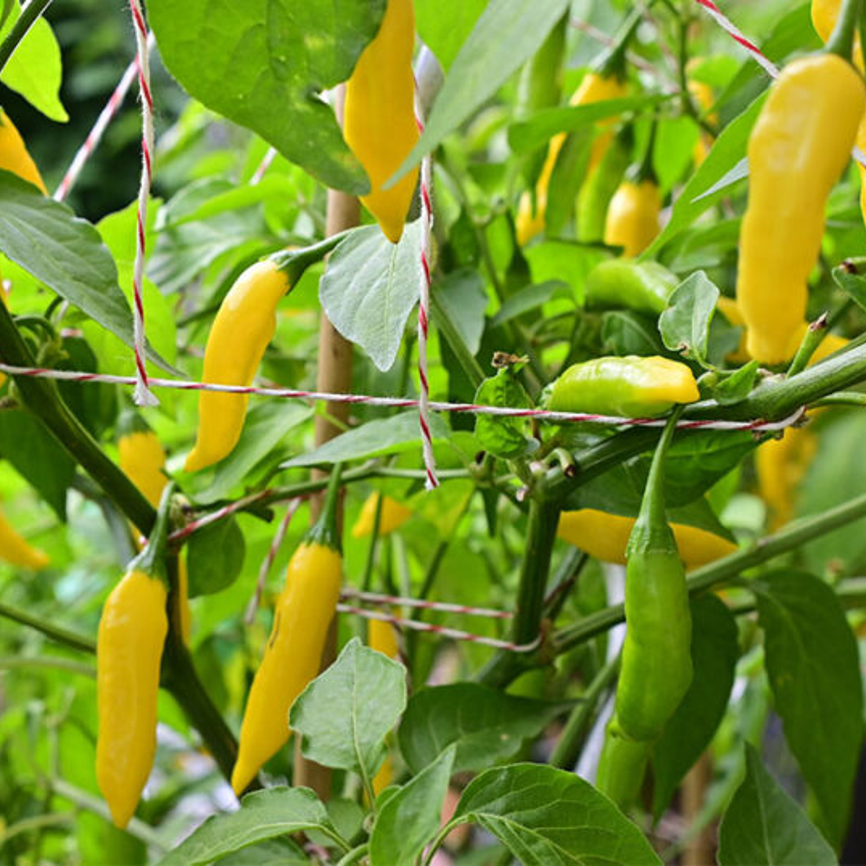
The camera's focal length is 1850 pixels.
Can you estimate how wide the hanging pepper at (649, 638) actually is in cm?
Answer: Roughly 1.5 cm.
How long is the hanging pepper at (649, 638) in reality in cm?
Answer: I'd guess 9.4 cm.
Which is the more faraway one, the hanging pepper at (649, 638) or the yellow pepper at (792, 197)?
Answer: The hanging pepper is the more distant one.
If you measured the yellow pepper at (792, 197) with a tape, what would you get along its longest side in cm?
Answer: Estimated 6.2 cm.
